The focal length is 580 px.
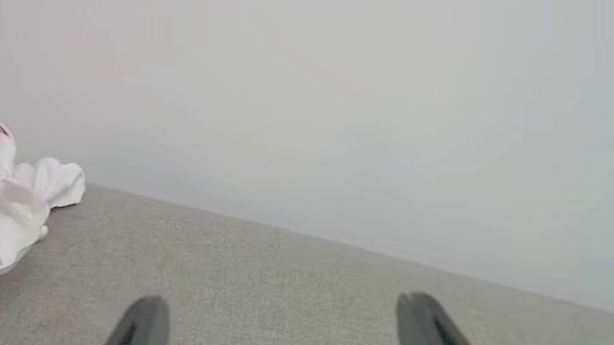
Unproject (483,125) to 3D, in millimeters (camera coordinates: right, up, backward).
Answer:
(167, 44, -560)

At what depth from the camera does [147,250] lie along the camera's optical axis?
0.375m

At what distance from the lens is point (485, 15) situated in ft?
1.704

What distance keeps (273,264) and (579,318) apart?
21.9 cm

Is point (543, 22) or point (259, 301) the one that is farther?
point (543, 22)

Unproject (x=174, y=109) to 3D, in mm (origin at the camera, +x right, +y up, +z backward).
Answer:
(-128, 60, -552)

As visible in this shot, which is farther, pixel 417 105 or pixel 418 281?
pixel 417 105

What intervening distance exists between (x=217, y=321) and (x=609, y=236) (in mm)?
473

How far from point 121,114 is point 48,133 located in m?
0.079

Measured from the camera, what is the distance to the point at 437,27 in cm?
52.3

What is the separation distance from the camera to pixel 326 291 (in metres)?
0.373

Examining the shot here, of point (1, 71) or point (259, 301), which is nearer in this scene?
point (259, 301)

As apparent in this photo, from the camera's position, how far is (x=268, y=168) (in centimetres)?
57.5

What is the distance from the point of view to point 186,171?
57.7 cm

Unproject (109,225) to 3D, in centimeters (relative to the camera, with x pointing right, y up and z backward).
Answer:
(-13.9, -3.7, -39.6)

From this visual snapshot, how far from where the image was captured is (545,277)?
63.3 centimetres

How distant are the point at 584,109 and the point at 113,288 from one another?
0.456 metres

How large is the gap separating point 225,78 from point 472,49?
0.225 metres

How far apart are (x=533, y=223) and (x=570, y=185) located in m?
0.053

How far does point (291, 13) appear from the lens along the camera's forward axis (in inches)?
20.32

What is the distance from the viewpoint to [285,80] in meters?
0.540
